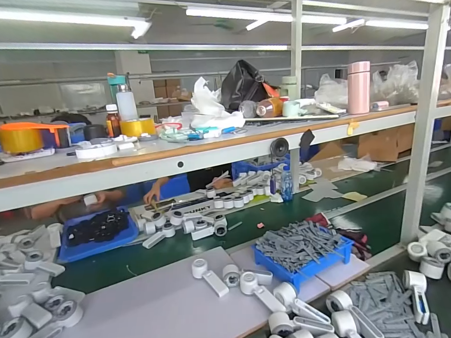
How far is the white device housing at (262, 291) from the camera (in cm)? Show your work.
Opposite edges: (242, 273), (277, 312)
Actual size ≈ 16.3 cm
Size in pixels = √((277 - 242)² + (312 - 273)²) = 52 px
Focal length ≈ 250 px
Depth = focal length · actual size / size in pixels = 250 · 16.3 / 52 = 78.4 cm
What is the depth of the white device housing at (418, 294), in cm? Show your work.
Opposite edges: (413, 271), (418, 323)
Actual size ≈ 16.0 cm
Size in pixels = √((418 - 413)² + (323 - 271)²) = 52 px
Depth = focal length · actual size / size in pixels = 250 · 16.0 / 52 = 76.9 cm
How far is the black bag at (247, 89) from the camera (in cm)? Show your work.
Opposite edges: (238, 60), (238, 110)
Actual size ≈ 20.3 cm
Size in pixels = 110 - 60 = 50 px
Depth = focal length · actual size / size in pixels = 250 · 20.3 / 50 = 101.5 cm
